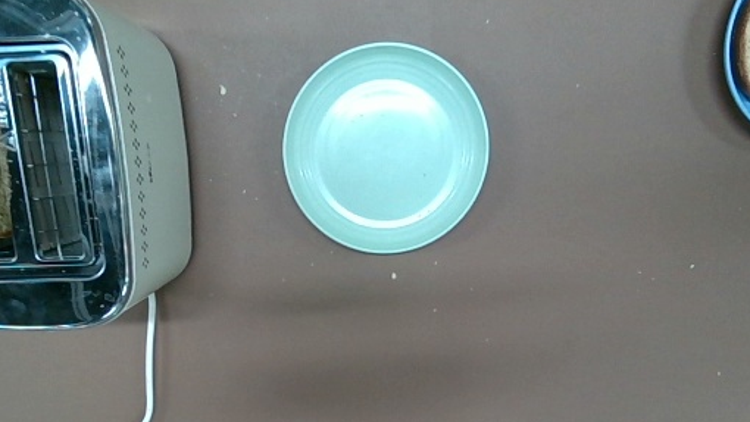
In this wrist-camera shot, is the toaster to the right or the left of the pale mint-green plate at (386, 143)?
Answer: Left
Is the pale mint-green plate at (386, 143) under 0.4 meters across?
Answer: Yes
